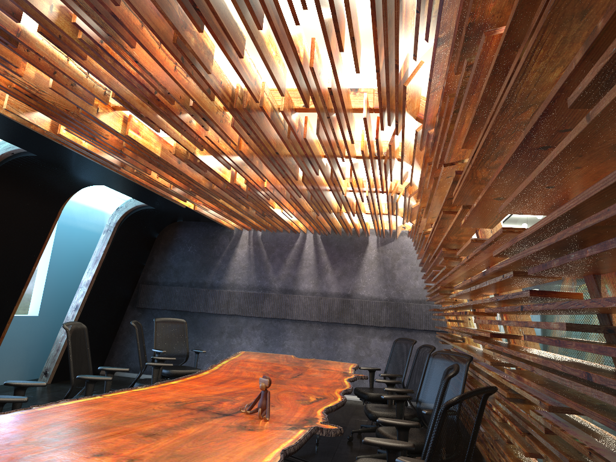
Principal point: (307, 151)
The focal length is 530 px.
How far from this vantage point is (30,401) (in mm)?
7289

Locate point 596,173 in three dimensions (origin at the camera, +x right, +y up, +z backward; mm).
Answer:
(863, -65, -1579)

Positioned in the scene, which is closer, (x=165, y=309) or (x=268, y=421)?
(x=268, y=421)

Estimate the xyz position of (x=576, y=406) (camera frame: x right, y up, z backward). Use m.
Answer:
(0.94, -0.90, -1.85)

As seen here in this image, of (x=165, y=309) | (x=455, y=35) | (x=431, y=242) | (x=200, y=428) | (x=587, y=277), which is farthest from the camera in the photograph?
(x=165, y=309)

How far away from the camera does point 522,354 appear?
2.51 metres

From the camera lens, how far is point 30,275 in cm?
763

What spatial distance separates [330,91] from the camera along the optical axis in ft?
11.7

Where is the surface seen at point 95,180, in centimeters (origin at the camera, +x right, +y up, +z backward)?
(-302, -41, -751)

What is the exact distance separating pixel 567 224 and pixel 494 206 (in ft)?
3.52

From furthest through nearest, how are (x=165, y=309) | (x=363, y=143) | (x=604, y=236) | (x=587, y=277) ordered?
(x=165, y=309)
(x=363, y=143)
(x=587, y=277)
(x=604, y=236)

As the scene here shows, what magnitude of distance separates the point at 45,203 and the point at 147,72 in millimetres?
4954

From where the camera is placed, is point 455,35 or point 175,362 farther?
point 175,362

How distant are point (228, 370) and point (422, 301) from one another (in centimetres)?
516

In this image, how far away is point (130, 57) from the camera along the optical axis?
3.28 metres

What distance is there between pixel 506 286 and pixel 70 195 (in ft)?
22.1

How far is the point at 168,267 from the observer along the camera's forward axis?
35.1ft

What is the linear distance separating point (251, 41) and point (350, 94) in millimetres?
922

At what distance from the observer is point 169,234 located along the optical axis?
10.9 metres

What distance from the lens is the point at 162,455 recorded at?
2.38 metres

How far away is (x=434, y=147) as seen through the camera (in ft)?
12.7

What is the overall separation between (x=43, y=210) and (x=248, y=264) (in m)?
4.20

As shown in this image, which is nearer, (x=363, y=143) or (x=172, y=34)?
(x=172, y=34)
